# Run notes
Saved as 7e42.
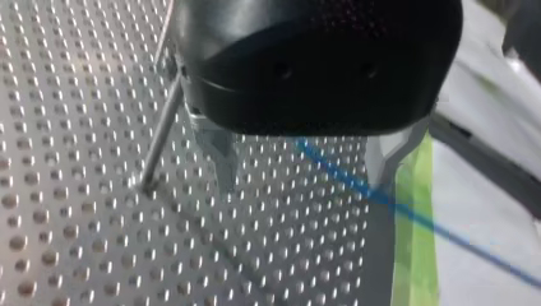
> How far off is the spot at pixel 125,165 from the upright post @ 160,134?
6.0 centimetres
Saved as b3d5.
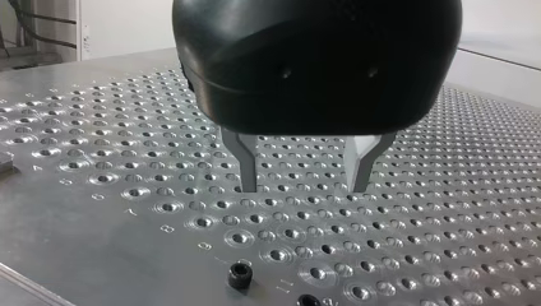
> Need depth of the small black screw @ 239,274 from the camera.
15.6 centimetres
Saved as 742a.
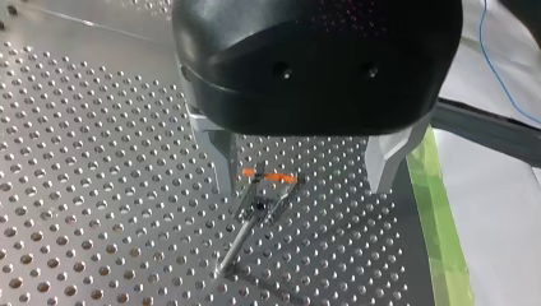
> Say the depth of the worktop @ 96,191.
36.4 centimetres
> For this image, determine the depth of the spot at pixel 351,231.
42.5 centimetres
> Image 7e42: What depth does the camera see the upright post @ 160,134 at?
25.1 centimetres
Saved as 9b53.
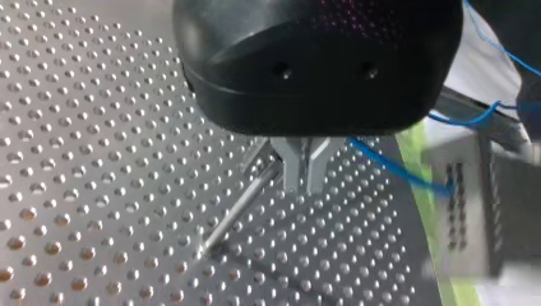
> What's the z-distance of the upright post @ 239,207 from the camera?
24.0 centimetres
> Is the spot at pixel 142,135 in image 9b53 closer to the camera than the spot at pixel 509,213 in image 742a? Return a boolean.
True
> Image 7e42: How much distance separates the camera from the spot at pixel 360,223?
36.7 centimetres
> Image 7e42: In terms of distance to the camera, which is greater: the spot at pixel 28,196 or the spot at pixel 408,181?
The spot at pixel 408,181
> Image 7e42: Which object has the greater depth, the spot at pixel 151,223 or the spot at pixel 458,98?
The spot at pixel 458,98
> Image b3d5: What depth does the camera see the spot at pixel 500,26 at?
114.6 centimetres
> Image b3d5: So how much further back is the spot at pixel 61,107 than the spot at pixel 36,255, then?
12.0 centimetres
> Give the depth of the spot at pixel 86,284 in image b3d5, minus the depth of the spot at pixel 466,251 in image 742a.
-31.6 centimetres
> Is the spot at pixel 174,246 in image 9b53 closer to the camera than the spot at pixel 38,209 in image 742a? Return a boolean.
True
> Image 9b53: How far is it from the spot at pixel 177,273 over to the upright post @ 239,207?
7.2 centimetres
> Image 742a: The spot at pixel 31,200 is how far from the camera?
33.9 centimetres
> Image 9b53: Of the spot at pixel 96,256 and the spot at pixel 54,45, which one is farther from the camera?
The spot at pixel 54,45
